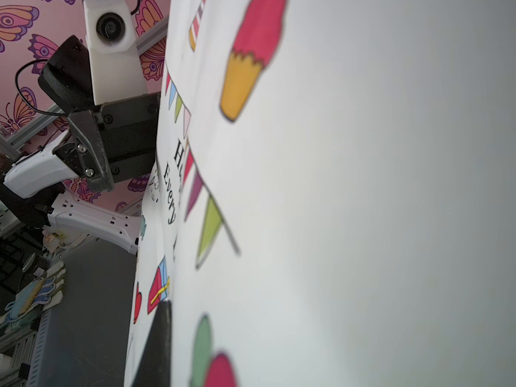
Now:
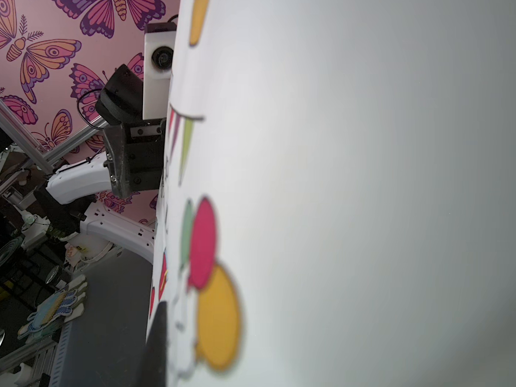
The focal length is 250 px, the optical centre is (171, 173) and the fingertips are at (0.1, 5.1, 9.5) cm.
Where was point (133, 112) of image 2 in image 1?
[85, 94]
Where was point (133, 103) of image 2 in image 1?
[85, 83]
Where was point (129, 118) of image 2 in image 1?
[80, 100]
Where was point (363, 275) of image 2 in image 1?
out of view
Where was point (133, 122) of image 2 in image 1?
[91, 106]
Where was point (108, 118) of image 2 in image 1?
[56, 99]
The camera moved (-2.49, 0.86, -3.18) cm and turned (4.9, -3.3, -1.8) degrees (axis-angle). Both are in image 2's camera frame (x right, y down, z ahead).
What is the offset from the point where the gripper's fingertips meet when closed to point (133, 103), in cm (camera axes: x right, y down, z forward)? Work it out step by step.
In image 1: (85, 83)
Lens distortion: small
With the camera's turn undone = (85, 83) rotated by (-4.9, 3.3, 1.8) degrees = (105, 106)
Shift in x = 105 - 133 = -28 px
Pixels from centre = 105 - 171 = -66 px
Depth = (focal length * move right - pixels from centre * move ahead) / shift = (250 * (-2.49) - (-66) * (-3.18)) / (-28) = (-622.5 - 209.88) / (-28) = -832.38 / (-28) = 29.7 cm
Right of the camera ~ -4.5 cm
Down from the camera ~ -7.8 cm
From the fingertips = (right, down, depth) - fingertips = (-4.5, -7.8, 29.7) - (0.1, 5.1, 9.5) = (-4.6, -12.9, 20.2) cm
Between the fingers? no
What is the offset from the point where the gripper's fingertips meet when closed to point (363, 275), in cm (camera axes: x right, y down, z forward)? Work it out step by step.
In image 1: out of view, so can't triangulate
Depth by eye ~ 4.5 cm
Right of the camera = (x - centre x) * depth / focal length = (363 - 171) * 4.5 / 250 = 3.5 cm
Down from the camera = (y - centre y) * depth / focal length = (275 - 173) * 4.5 / 250 = 1.8 cm
From the fingertips = (right, down, depth) - fingertips = (3.5, 1.8, 4.5) - (0.1, 5.1, 9.5) = (3.4, -3.3, -5.0) cm
Between the fingers? no
